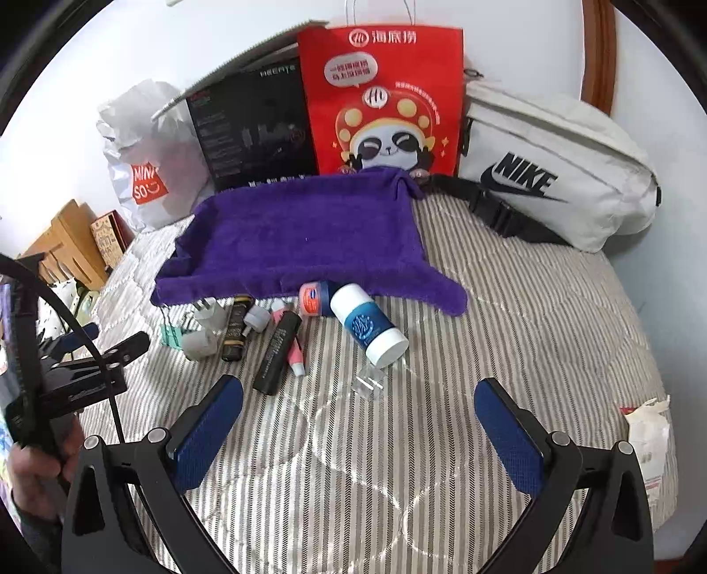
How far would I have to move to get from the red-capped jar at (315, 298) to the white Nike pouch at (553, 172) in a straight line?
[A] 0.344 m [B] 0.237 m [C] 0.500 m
[A] 0.344 m
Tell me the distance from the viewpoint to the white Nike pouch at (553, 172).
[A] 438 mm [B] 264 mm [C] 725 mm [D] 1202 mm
[B] 264 mm
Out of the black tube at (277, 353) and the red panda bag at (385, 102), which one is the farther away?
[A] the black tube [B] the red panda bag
[B] the red panda bag
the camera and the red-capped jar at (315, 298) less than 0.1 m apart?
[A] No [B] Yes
[A] No
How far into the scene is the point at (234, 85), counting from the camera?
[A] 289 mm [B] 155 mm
[A] 289 mm
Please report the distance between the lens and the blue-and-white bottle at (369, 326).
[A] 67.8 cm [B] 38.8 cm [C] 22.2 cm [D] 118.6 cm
[C] 22.2 cm
